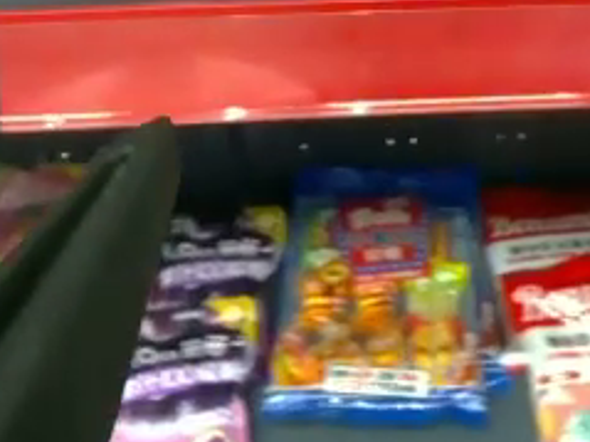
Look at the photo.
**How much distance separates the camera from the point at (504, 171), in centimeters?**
About 73.3 centimeters

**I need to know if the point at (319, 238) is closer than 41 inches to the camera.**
Yes

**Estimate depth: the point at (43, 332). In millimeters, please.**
About 91 millimeters

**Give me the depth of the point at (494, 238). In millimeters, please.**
About 685 millimeters

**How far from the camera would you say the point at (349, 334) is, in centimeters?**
About 61.6 centimeters

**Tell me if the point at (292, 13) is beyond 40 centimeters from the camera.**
No

